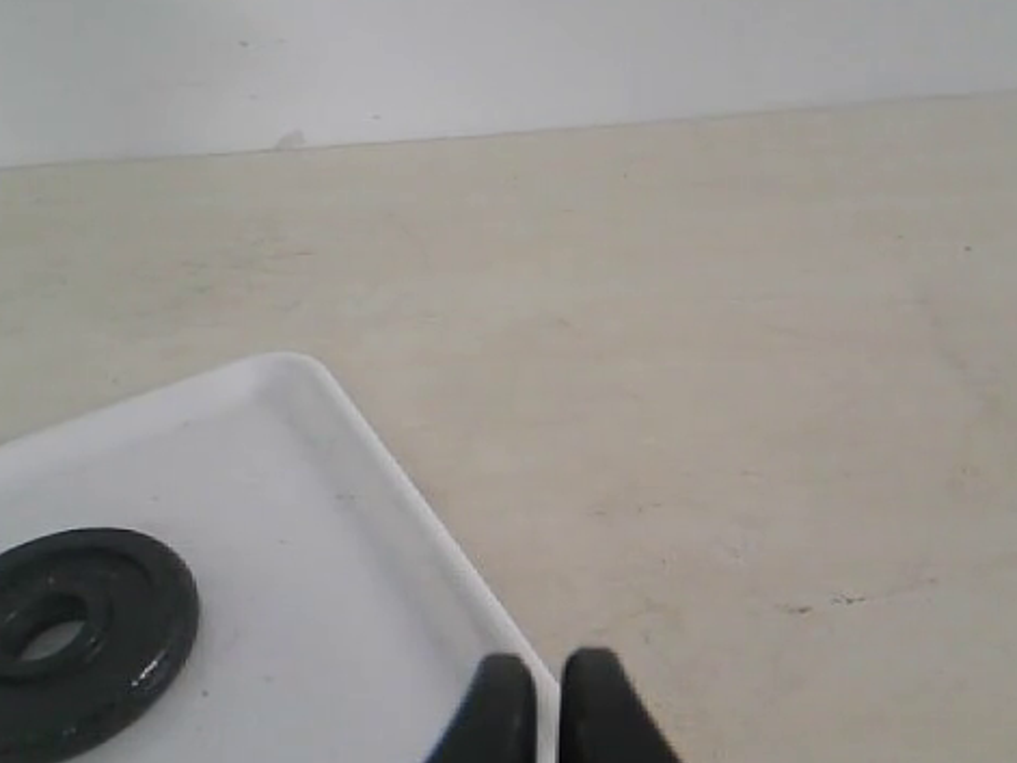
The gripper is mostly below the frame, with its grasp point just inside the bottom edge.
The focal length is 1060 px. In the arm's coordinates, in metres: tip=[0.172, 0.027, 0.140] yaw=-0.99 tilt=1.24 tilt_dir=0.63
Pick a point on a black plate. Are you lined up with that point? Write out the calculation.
Black plate: pixel (46, 649)
Going straight down, the gripper lands: below the picture
Gap right in the picture ≈ -0.184 m
Gap up in the picture ≈ 0.157 m
Picture right, in the arm's axes = (cos(yaw), sin(yaw)) = (cos(-0.99), sin(-0.99)) = (0.549, -0.836)
Picture up, in the arm's axes = (-sin(yaw), cos(yaw)) = (0.836, 0.549)
Move = gap right × picture right + gap up × picture up = -0.184 × (0.549, -0.836) + 0.157 × (0.836, 0.549) = (0.030, 0.240) m
Target = tip + move = (0.172, 0.027) + (0.030, 0.240) = (0.202, 0.267) m
Distance to move = √(0.030² + 0.240²) = 0.242 m
Lined up (within 0.02 m)? 0.242 ≥ 0.02, so no
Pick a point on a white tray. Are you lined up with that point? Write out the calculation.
White tray: pixel (296, 617)
Going straight down, the gripper lands: below the picture
Gap right in the picture ≈ -0.104 m
Gap up in the picture ≈ 0.165 m
Picture right, in the arm's axes = (cos(yaw), sin(yaw)) = (cos(-0.99), sin(-0.99)) = (0.549, -0.836)
Picture up, in the arm's axes = (-sin(yaw), cos(yaw)) = (0.836, 0.549)
Move = gap right × picture right + gap up × picture up = -0.104 × (0.549, -0.836) + 0.165 × (0.836, 0.549) = (0.081, 0.178) m
Target = tip + move = (0.172, 0.027) + (0.081, 0.178) = (0.253, 0.205) m
Distance to move = √(0.081² + 0.178²) = 0.196 m
Lined up (within 0.02 m)? 0.196 ≥ 0.02, so no
